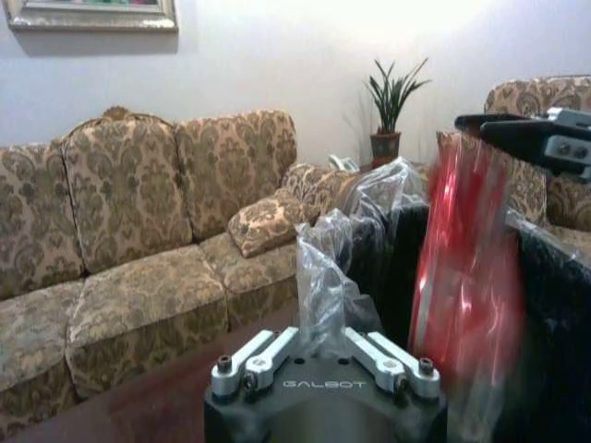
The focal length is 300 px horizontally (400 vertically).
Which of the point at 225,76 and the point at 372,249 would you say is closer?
the point at 372,249

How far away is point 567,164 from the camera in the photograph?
234 mm

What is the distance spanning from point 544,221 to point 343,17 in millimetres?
1796

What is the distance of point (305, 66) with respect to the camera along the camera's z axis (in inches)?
91.72

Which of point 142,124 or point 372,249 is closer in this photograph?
point 372,249

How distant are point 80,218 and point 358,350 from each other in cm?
172.2

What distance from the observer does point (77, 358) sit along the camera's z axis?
1.032m

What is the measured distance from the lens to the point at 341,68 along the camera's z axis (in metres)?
2.488

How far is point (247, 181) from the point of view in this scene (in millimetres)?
1841

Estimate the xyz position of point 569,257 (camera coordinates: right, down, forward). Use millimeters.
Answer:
(239, 23, 263)

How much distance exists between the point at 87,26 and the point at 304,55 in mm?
1383

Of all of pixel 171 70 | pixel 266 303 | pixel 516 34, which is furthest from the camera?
pixel 516 34

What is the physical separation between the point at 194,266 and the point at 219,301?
277 millimetres

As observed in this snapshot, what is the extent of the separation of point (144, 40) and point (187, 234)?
91.9 cm

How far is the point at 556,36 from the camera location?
2394 mm

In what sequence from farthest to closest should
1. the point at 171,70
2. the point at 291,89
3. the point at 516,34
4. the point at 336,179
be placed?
1. the point at 516,34
2. the point at 291,89
3. the point at 171,70
4. the point at 336,179

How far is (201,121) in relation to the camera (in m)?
1.776

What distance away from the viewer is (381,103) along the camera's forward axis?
248.2cm

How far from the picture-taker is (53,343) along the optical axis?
1.051 meters

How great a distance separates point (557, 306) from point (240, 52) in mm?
2131

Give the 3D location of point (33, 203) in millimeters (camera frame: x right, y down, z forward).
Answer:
(-1245, -69, 1408)

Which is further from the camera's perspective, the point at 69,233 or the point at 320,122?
the point at 320,122

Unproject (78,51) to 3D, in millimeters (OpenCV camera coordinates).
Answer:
(-1207, -709, 1647)
